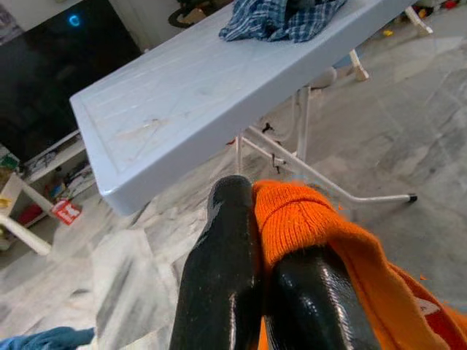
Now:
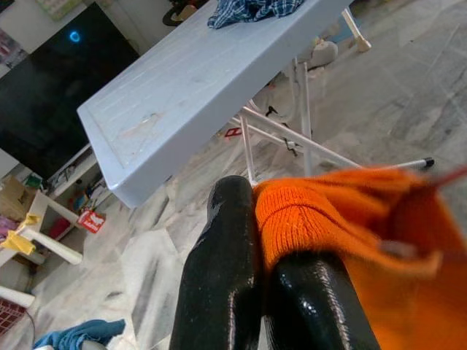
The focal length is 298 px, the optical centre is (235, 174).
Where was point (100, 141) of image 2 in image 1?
[94, 138]
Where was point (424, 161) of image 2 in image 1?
[408, 196]
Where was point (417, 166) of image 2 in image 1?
[400, 200]
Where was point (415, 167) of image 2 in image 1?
[398, 201]
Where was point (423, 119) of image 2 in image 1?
[411, 155]
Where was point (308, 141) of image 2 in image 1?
[302, 163]
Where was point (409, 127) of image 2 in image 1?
[397, 161]
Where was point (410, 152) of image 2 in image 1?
[395, 186]
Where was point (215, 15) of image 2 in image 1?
[228, 28]
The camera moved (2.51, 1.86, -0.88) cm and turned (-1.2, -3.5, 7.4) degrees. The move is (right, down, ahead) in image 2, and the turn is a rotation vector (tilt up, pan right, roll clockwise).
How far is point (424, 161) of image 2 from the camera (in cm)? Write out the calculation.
Same point in image 1: (408, 196)
Lens distortion: small
Without the rotation = (408, 196) rotated by (1.2, 3.5, -7.4) degrees = (434, 166)
Parallax in x = 434 - 424 = 10 px
Pixels from centre = 434 - 235 = 199 px
Depth = (focal length · move right - pixels from centre · move ahead) / parallax = (298 · 2.51 - 199 · (-0.88)) / 10 = (747.98 - (-175.12)) / 10 = 923.1 / 10 = 92.3 cm
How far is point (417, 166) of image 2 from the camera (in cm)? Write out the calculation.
Same point in image 1: (400, 200)
Lens distortion: small
Without the rotation = (400, 200) rotated by (1.2, 3.5, -7.4) degrees = (426, 171)
Parallax in x = 426 - 417 = 9 px, too small to triangulate
Estimated depth ≈ 95.4 cm
